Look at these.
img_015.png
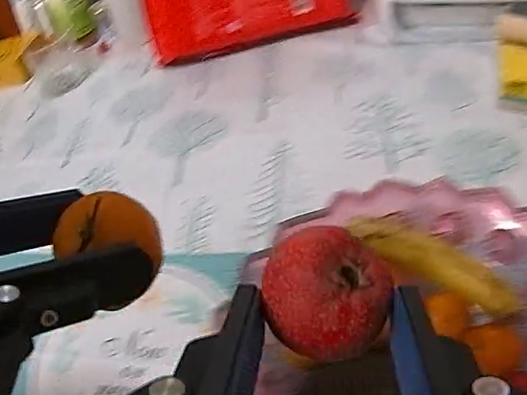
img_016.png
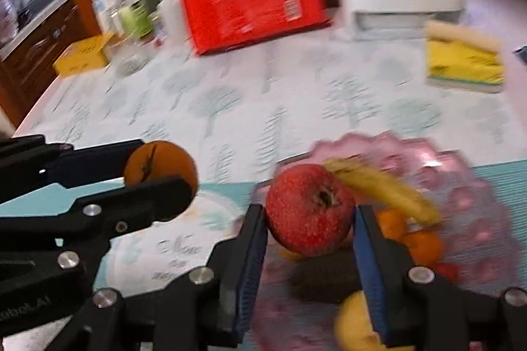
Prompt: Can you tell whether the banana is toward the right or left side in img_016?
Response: Right

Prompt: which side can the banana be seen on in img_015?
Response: Right

